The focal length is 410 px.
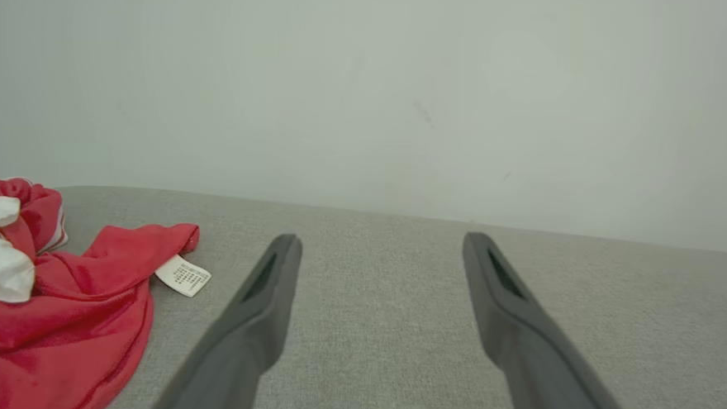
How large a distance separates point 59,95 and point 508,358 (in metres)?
0.681

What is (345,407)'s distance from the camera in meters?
0.212

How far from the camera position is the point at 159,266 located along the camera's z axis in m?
0.266

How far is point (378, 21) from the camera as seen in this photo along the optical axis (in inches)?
21.45

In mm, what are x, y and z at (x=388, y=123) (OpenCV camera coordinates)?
(38, -121, 603)

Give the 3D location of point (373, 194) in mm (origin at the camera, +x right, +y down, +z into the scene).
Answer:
(18, -17, 650)

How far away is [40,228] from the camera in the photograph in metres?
0.283

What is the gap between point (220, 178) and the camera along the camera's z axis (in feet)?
2.038

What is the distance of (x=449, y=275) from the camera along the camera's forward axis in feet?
1.107

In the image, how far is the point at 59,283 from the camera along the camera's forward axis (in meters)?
0.226

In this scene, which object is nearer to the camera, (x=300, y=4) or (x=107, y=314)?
(x=107, y=314)

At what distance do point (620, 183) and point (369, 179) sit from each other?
42.8cm

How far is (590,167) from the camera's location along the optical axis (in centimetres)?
65.7

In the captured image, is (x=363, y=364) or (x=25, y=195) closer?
(x=363, y=364)

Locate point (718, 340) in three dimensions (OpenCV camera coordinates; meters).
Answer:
(0.290, 0.111, 0.312)

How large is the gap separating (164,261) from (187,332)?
56mm

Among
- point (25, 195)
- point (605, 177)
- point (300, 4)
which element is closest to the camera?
point (25, 195)

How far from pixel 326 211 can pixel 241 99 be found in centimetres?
25.1

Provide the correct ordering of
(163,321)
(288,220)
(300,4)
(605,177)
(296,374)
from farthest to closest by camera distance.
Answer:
(605,177) → (300,4) → (288,220) → (163,321) → (296,374)

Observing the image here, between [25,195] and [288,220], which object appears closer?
[25,195]

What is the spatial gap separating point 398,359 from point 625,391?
14.9cm

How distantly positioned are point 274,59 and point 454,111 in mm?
267

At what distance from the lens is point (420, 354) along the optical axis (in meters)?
0.251
